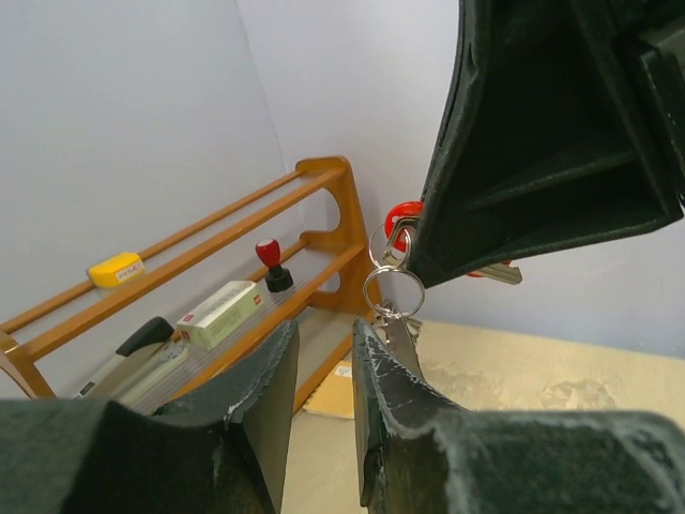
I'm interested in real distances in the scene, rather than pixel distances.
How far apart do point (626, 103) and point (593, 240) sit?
4.1cm

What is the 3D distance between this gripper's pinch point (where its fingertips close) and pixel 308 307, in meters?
0.733

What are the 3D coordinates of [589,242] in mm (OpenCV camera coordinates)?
(68, -5, 117)

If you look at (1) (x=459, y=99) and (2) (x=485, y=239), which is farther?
(2) (x=485, y=239)

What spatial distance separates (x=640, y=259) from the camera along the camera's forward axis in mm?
547

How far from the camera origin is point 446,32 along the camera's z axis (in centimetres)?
55.3

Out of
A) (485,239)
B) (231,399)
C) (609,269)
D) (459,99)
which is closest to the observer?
(231,399)

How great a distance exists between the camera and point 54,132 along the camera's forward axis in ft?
1.662

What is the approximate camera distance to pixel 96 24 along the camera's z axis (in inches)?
21.14

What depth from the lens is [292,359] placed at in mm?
131

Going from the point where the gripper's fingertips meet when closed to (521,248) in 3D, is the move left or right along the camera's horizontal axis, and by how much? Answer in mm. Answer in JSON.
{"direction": "right", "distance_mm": 62}

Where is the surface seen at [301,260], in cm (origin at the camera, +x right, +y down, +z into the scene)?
(-8.2, 0.0, 73.4)

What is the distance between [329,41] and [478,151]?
0.630m

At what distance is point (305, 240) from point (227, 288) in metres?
0.226

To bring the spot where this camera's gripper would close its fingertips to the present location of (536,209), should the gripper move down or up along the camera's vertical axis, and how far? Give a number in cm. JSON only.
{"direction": "up", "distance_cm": 4.0}

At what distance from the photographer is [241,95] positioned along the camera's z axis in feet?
2.383

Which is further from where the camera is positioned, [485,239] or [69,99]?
[69,99]

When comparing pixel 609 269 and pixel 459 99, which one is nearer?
pixel 459 99

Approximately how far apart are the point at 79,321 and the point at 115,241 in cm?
24.1

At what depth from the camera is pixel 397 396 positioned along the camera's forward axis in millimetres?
80

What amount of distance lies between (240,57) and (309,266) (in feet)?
1.258

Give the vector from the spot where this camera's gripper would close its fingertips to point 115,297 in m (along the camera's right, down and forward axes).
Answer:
(-0.212, 0.010, 0.243)

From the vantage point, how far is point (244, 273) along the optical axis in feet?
2.368

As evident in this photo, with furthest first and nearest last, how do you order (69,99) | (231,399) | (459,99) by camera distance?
(69,99) > (459,99) > (231,399)

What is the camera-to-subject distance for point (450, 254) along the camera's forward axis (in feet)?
0.454

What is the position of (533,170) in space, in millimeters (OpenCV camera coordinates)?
(50, -24, 112)
